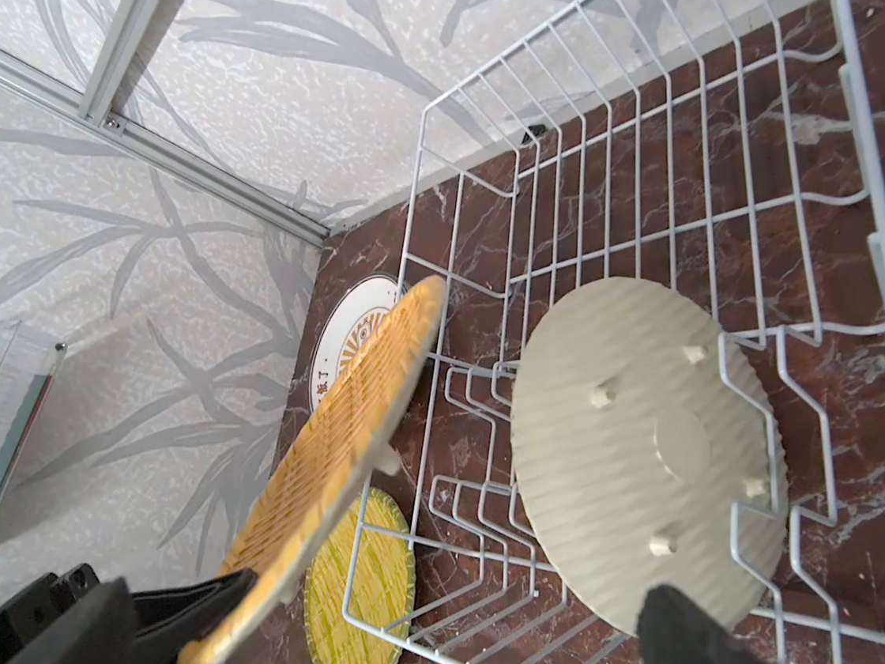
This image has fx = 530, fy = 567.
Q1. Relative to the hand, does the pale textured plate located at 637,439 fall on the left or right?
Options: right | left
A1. right

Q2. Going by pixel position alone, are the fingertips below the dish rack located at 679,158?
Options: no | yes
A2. yes

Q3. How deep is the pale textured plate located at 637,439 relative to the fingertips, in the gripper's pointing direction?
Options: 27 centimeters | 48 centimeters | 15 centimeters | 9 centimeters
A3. 15 centimeters

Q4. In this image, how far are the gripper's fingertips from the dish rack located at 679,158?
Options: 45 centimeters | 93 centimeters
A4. 45 centimeters

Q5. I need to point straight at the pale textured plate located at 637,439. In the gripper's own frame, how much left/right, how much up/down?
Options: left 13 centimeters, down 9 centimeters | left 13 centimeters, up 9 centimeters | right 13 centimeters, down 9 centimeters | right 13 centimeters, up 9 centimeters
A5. right 13 centimeters, down 9 centimeters

